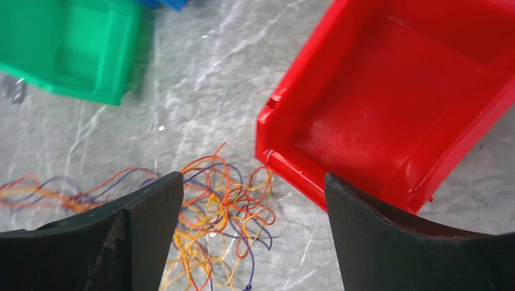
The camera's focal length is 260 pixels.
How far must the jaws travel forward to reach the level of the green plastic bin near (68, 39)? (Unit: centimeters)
27.5 cm
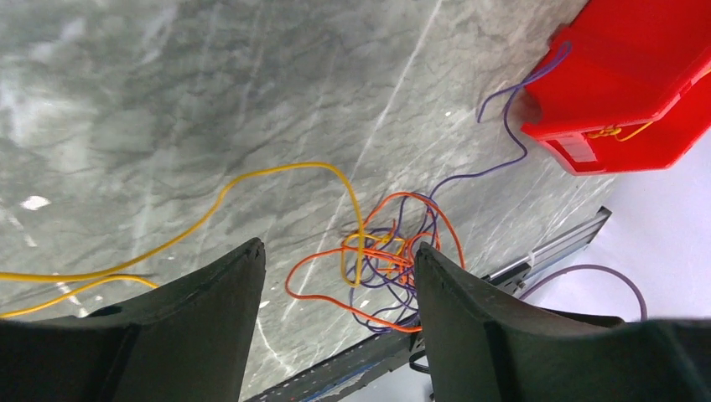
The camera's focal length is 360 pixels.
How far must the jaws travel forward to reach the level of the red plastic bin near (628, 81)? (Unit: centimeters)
9.4 cm
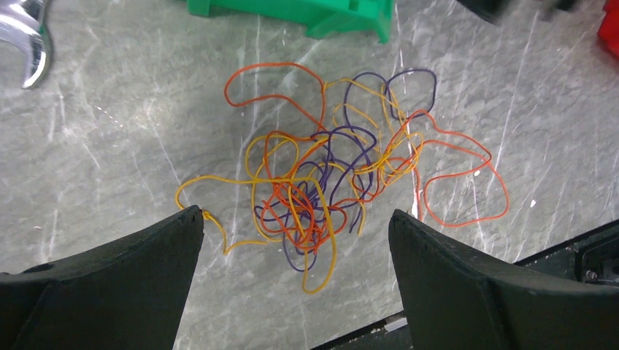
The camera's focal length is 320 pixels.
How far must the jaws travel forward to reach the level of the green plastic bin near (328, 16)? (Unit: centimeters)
13.5 cm
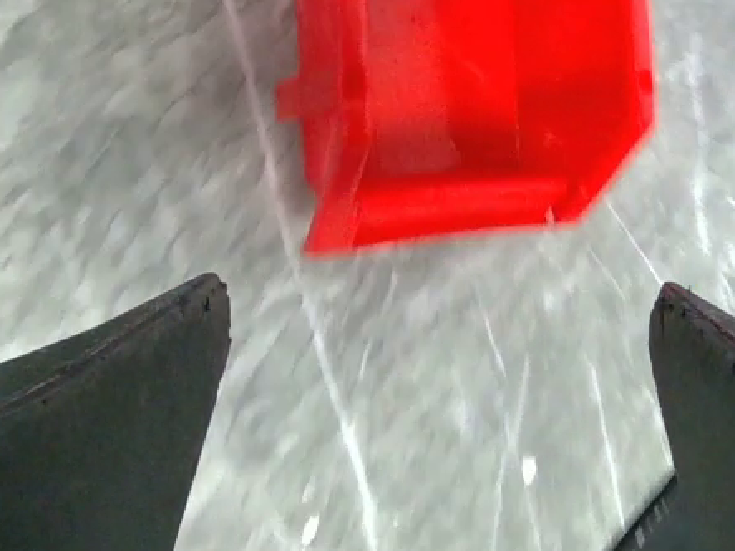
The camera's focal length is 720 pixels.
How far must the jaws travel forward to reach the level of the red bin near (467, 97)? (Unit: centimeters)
15.5 cm
